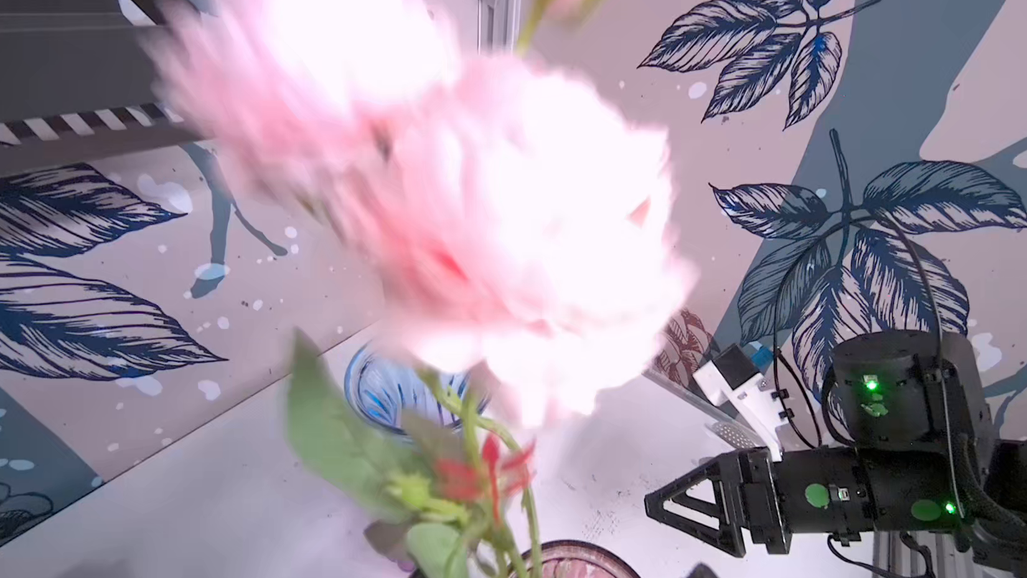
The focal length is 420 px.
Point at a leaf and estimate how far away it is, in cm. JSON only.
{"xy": [94, 318], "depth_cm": 37.6}
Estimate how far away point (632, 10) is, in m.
0.470
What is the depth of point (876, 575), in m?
0.486
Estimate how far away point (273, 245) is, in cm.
48.0
